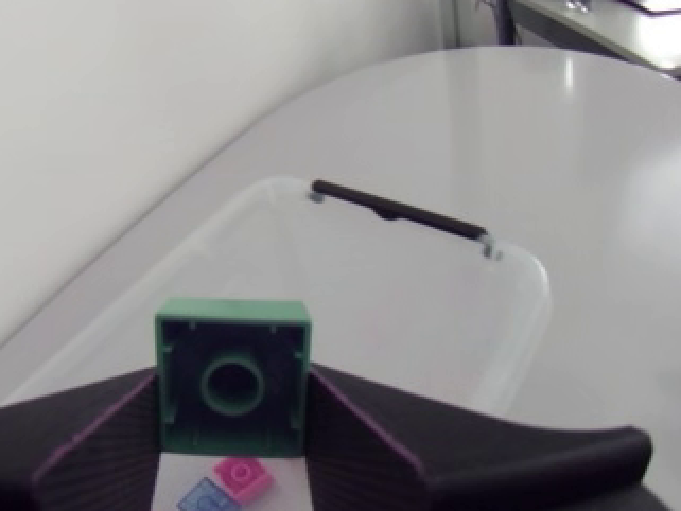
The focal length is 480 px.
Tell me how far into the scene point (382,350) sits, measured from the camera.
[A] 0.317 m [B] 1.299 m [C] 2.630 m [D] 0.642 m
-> A
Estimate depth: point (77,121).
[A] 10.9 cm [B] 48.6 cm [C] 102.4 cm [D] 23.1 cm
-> B
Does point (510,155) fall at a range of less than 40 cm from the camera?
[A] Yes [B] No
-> B
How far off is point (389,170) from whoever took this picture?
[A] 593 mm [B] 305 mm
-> A
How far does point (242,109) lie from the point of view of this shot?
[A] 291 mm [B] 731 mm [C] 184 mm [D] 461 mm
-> B
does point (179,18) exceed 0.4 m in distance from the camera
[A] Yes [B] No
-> A
